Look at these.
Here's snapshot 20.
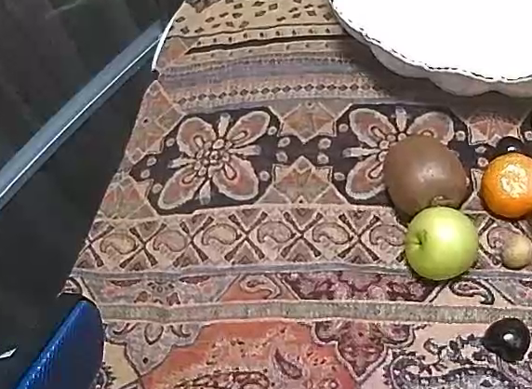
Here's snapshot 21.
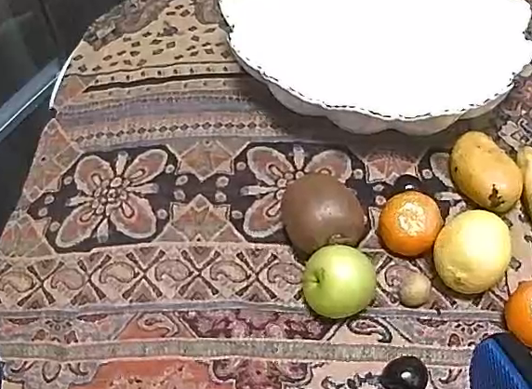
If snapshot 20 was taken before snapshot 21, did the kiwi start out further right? Yes
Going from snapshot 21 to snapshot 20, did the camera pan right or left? Left
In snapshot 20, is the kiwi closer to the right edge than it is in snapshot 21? Yes
